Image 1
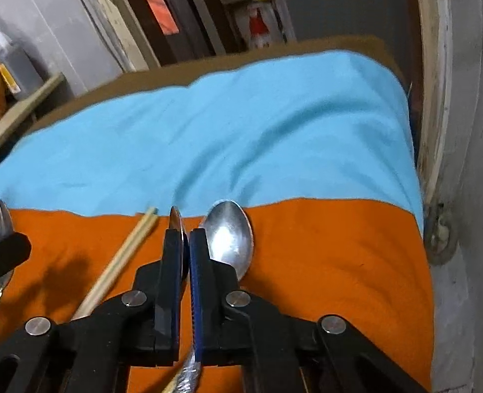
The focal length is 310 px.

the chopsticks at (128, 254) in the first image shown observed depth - 19.4 centimetres
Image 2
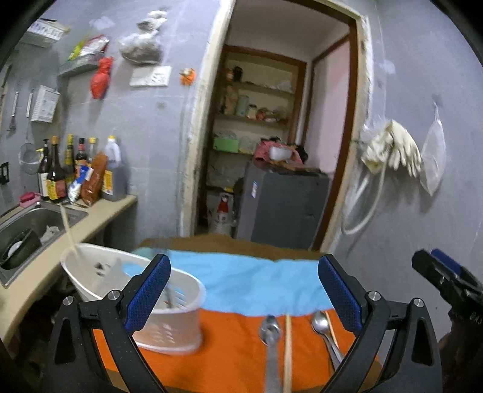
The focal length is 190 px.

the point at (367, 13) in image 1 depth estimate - 80.8 centimetres
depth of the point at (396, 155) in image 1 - 20.1 centimetres
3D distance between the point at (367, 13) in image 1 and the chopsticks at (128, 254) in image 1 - 99.9 centimetres
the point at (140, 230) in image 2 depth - 74.8 centimetres
